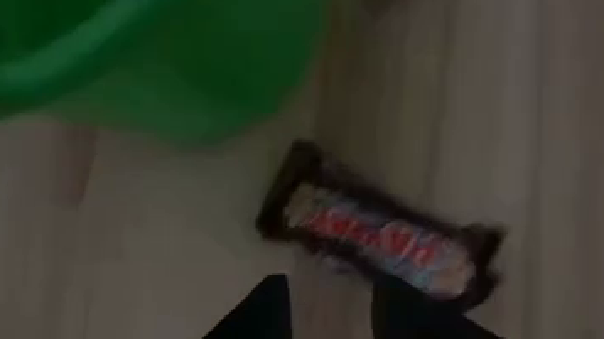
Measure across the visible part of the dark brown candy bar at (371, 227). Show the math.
True span ≈ 9.6 cm
Opposite edges: (274, 183), (495, 284)
Span in pixels = sqrt((495 - 274)^2 + (284 - 183)^2) = 243 px
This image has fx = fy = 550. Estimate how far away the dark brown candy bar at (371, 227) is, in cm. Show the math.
Distance from the camera = focal length * true span / span in pixels = 550 * 9.6 / 243 = 21.7 cm
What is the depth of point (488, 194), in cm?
20.8
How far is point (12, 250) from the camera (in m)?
0.273
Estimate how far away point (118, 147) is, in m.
0.263
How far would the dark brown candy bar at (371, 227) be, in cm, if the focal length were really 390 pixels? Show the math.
Distance from the camera = focal length * true span / span in pixels = 390 * 9.6 / 243 = 15.4 cm
